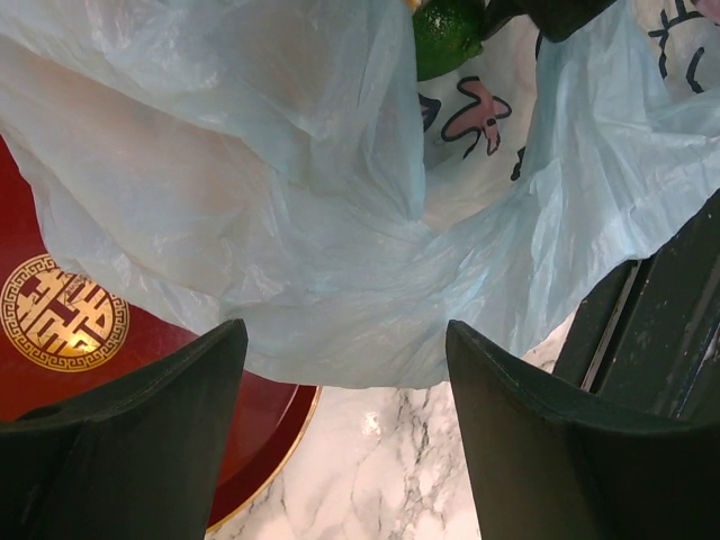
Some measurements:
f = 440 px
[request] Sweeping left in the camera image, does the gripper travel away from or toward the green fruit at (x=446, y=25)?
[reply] Away from
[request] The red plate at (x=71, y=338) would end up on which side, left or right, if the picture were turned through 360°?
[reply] Left
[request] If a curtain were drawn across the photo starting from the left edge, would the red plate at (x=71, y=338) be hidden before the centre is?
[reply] Yes
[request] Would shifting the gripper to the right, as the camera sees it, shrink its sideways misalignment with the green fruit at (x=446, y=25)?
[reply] Yes
